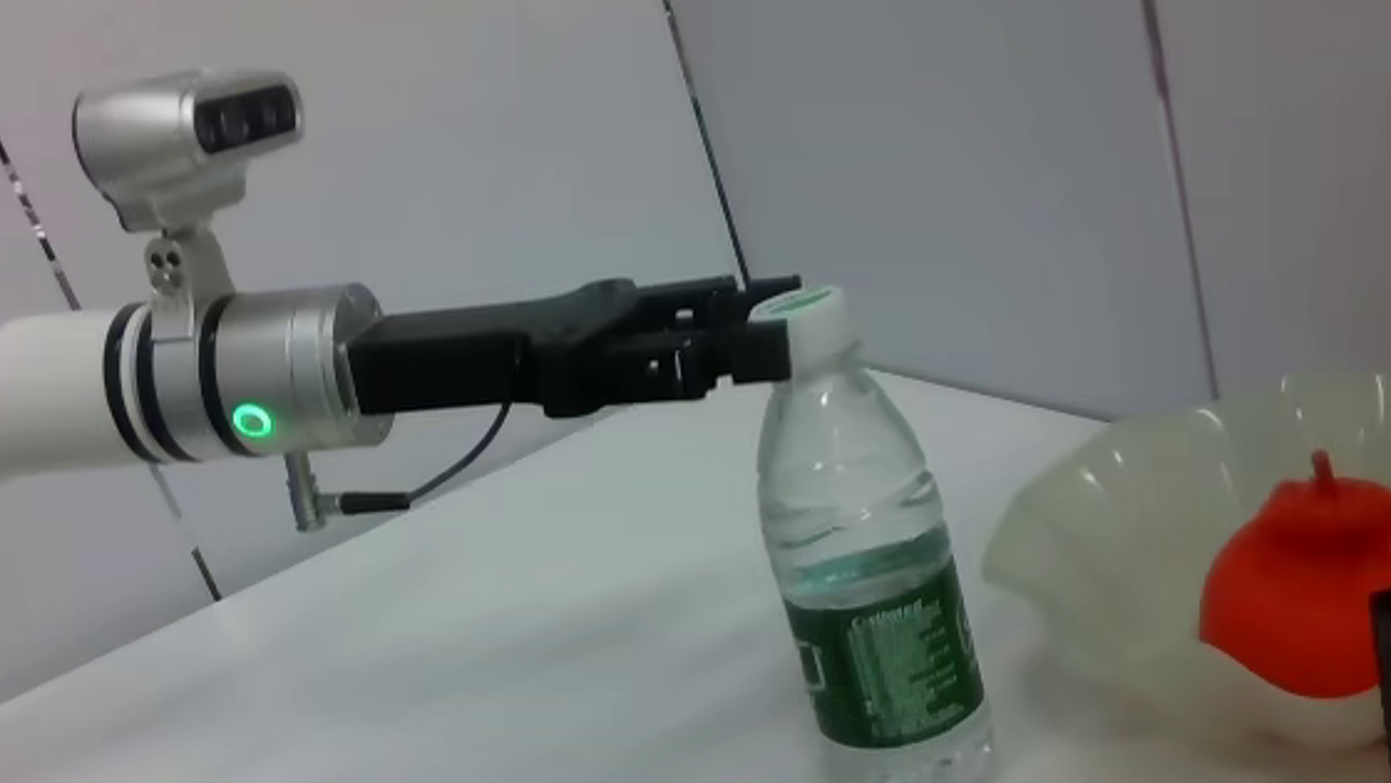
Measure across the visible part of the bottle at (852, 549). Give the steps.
True span ≈ 5.9 cm
Edges: (773, 569), (947, 526)
Span in pixels = sqrt((947 - 773)^2 + (569 - 526)^2) = 179 px
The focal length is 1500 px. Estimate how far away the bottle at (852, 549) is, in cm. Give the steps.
Distance from the camera = focal length * true span / span in pixels = 1500 * 5.9 / 179 = 49.4 cm
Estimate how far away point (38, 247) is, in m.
0.843
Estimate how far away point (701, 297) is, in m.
0.502
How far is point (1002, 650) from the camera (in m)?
0.599
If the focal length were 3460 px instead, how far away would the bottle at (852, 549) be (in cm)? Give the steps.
Distance from the camera = focal length * true span / span in pixels = 3460 * 5.9 / 179 = 114.0 cm
